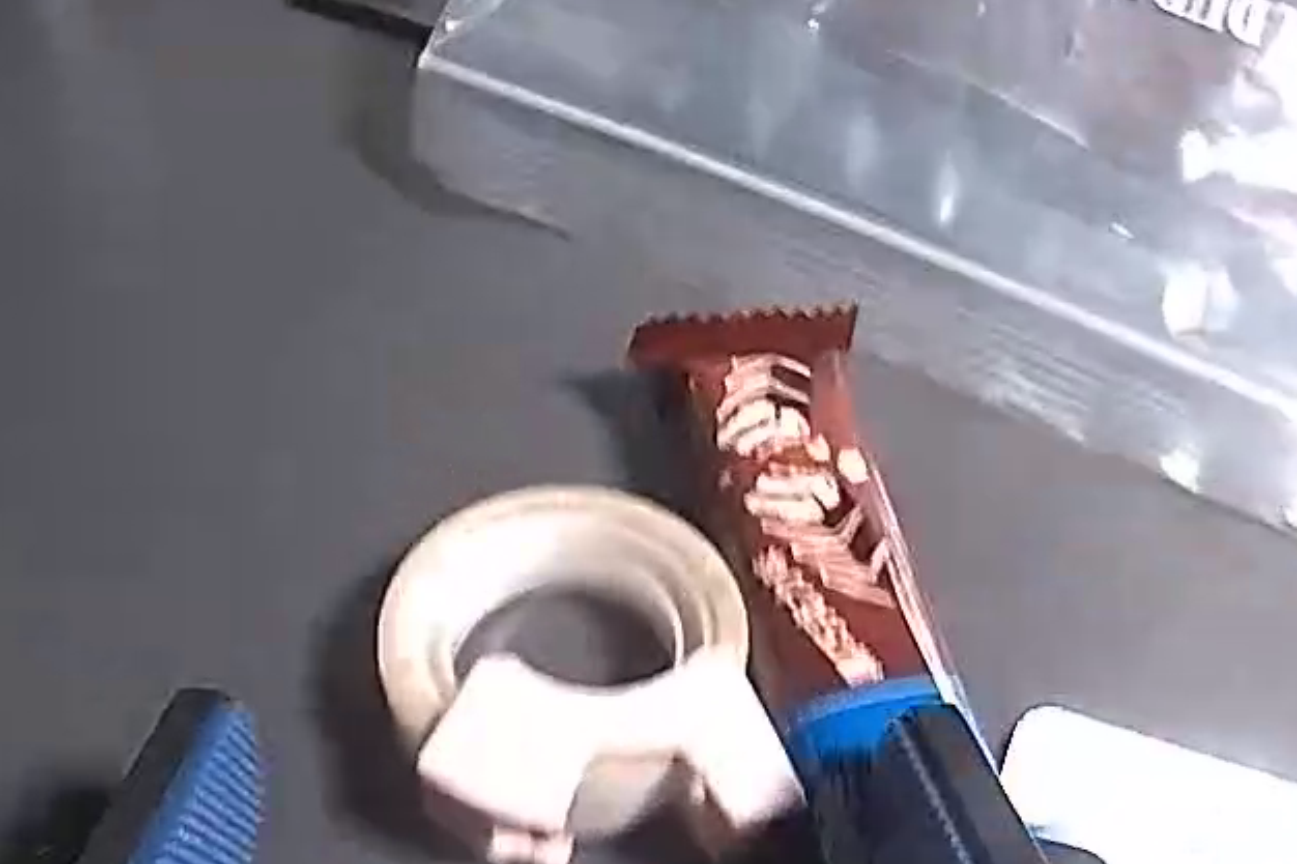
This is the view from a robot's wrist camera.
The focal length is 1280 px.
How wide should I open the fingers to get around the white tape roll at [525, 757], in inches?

~1.6 inches.

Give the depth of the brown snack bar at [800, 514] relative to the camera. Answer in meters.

~0.147 meters.

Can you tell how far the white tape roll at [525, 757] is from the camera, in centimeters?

~12.8 centimeters.

